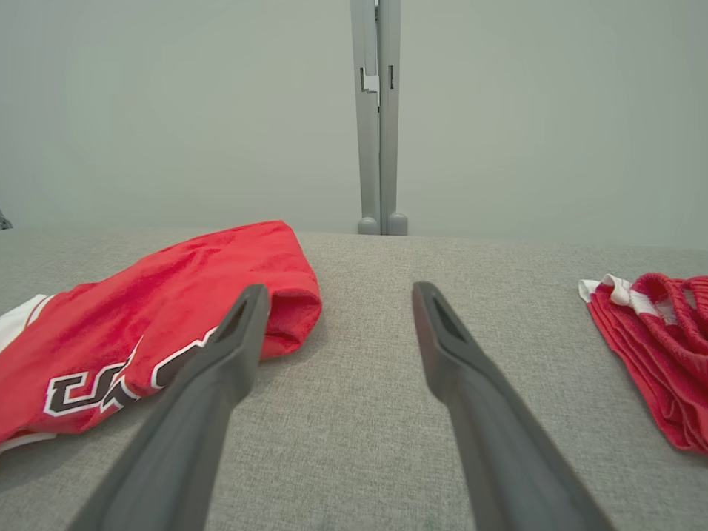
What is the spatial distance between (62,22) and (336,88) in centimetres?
50.6

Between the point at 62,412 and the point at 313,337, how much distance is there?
14.9 centimetres

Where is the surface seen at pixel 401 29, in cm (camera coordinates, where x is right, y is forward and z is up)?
(7.2, 54.7, 35.4)

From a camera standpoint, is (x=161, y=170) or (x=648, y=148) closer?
(x=648, y=148)

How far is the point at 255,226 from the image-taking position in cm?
30.8

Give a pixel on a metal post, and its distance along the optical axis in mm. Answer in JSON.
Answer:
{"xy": [377, 111], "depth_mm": 612}

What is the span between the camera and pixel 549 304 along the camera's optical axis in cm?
28.2

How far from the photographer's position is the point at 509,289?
0.984ft

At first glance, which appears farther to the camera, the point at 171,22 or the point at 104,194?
the point at 104,194

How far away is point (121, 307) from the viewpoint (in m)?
0.23

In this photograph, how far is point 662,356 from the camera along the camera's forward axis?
21.5 cm

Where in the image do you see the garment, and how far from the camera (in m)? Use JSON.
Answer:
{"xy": [135, 326], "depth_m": 0.221}

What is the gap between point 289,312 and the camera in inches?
9.04

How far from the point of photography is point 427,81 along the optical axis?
581 millimetres

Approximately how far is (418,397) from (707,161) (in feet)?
2.24

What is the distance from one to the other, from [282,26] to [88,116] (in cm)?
44.1

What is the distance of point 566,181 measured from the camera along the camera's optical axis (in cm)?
63.6

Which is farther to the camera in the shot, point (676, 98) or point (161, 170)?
point (161, 170)

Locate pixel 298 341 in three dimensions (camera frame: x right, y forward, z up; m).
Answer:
(-0.036, 0.230, -0.049)
